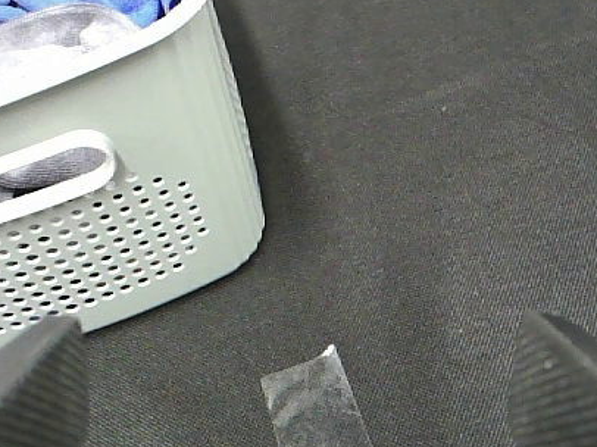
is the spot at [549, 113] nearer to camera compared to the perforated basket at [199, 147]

nope

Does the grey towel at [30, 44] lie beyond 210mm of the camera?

yep

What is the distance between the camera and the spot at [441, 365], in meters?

around 0.394m

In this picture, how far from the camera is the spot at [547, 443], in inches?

around 4.3in

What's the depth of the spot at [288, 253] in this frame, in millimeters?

around 452mm

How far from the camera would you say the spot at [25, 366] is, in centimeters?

around 9.8cm

